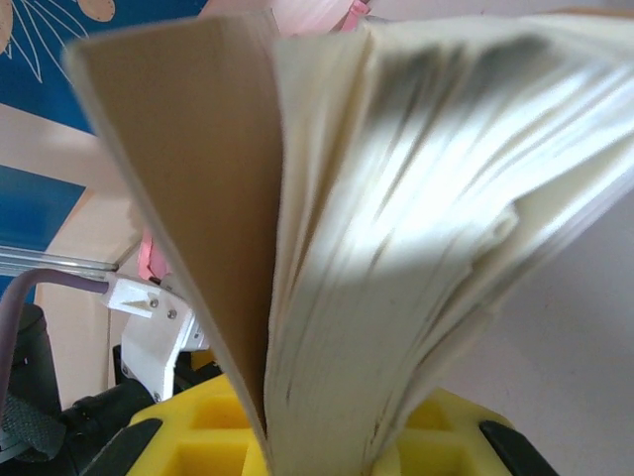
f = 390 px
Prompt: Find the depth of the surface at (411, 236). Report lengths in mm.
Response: 53 mm

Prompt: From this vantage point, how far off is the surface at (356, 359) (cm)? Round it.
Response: 6 cm

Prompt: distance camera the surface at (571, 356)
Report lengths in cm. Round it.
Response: 23 cm

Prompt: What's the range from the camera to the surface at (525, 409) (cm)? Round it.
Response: 24 cm

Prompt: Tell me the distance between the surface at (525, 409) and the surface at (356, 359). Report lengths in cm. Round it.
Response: 24 cm

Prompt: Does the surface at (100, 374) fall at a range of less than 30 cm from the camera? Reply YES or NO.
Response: NO

